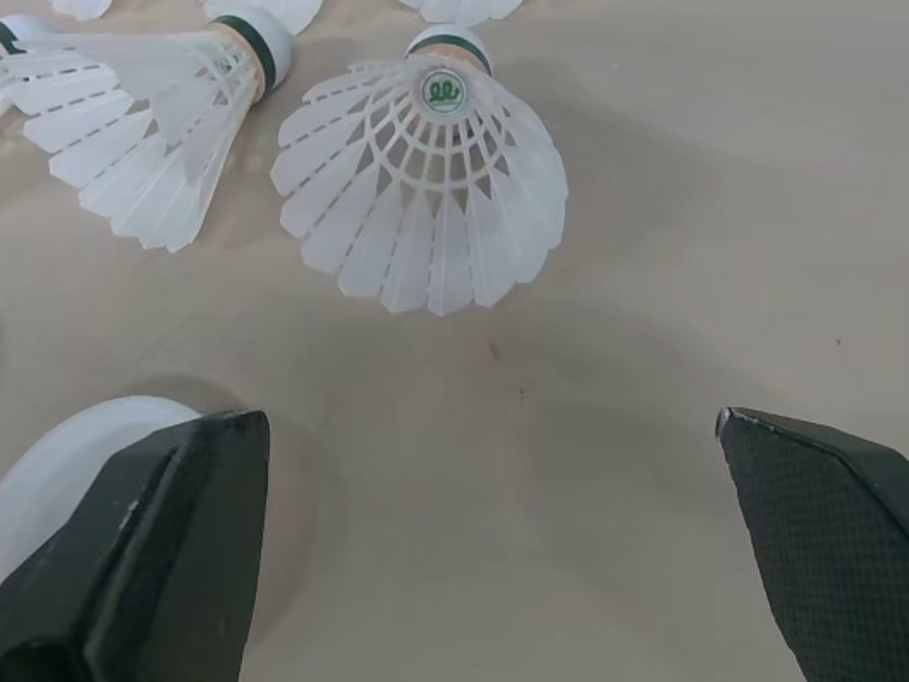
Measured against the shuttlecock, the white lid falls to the left in the image.
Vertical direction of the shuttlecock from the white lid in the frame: up
